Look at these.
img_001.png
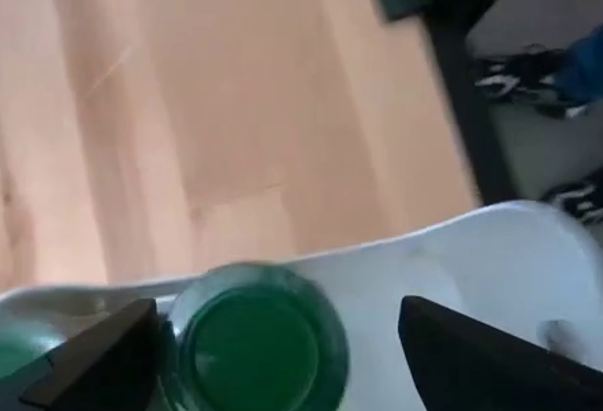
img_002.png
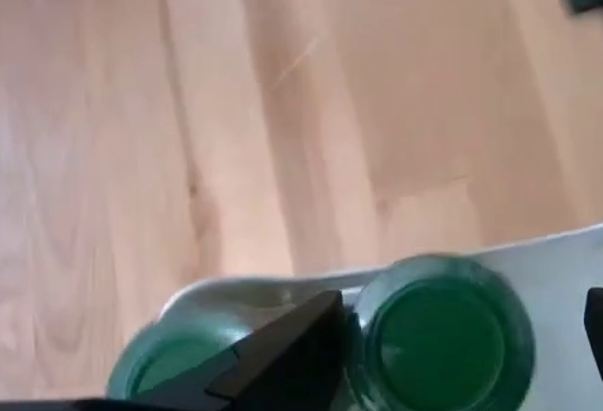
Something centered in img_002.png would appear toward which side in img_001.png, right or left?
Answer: Left.
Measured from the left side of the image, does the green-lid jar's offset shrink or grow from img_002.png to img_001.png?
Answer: Shrink.
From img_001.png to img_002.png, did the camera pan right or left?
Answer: Left.
